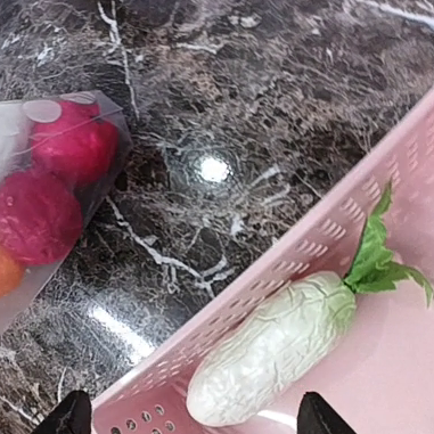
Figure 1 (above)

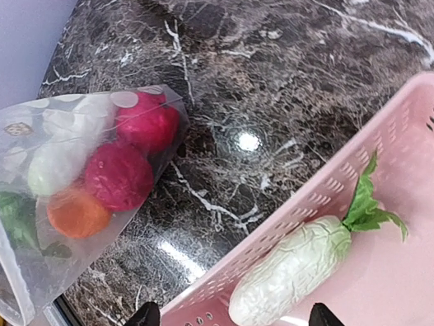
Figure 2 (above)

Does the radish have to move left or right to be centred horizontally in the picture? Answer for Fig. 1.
Left.
